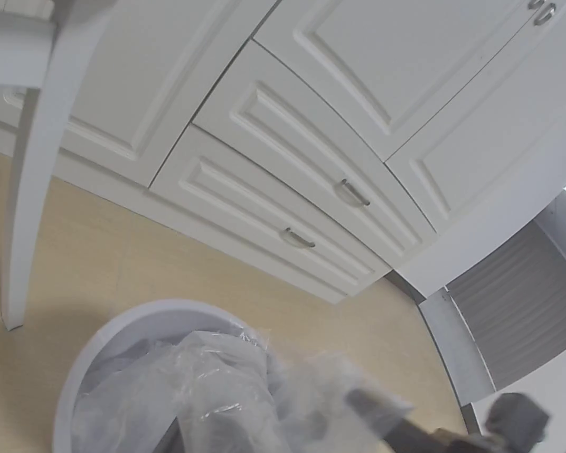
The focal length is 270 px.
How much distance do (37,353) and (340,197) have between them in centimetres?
68.4

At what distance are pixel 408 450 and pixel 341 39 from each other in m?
0.560

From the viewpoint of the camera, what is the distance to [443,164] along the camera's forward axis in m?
0.692

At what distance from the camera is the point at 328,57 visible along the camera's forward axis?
47.1 centimetres

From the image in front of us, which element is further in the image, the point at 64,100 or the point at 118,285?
the point at 118,285

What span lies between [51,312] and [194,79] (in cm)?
45.8

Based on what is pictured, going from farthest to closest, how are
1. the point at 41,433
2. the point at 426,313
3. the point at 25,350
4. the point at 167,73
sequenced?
1. the point at 426,313
2. the point at 167,73
3. the point at 25,350
4. the point at 41,433

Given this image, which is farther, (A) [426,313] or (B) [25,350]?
(A) [426,313]

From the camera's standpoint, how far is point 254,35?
1.371ft

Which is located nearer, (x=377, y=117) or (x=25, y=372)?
(x=25, y=372)

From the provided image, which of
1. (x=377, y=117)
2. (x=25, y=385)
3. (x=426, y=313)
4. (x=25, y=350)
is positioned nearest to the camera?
(x=25, y=385)

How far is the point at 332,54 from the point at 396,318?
1519mm

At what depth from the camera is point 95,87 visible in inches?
15.33

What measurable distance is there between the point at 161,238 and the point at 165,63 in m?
0.380

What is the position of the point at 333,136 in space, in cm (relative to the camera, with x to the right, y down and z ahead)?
(10.8, -18.5, 57.4)

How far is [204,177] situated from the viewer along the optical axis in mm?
571

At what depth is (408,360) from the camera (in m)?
1.345

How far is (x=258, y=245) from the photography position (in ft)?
2.447

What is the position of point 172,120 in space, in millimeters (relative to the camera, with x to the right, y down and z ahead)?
(-196, -205, 474)

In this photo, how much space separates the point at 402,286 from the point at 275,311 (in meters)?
1.714

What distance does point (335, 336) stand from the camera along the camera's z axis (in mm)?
902

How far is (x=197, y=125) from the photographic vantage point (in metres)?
0.494

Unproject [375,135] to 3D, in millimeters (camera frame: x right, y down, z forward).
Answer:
(204, -196, 596)
